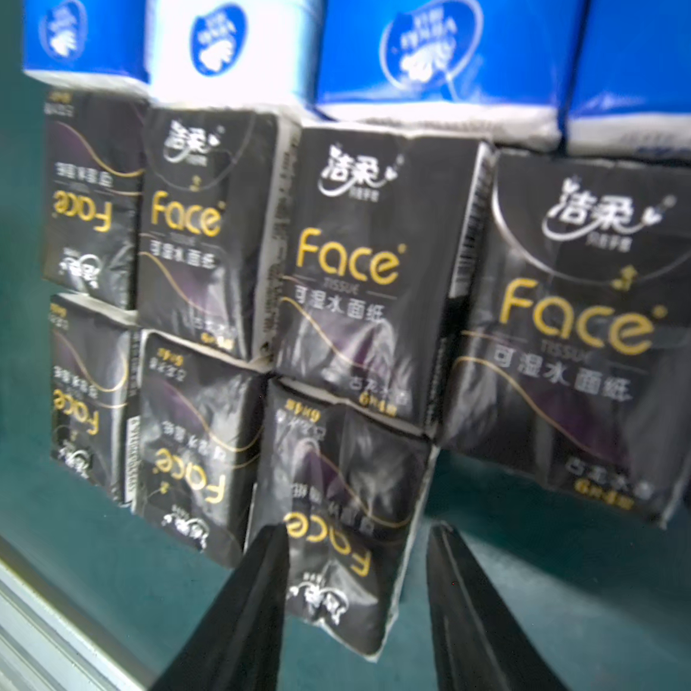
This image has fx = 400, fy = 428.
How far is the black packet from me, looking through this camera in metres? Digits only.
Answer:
0.104
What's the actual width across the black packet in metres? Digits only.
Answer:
0.045
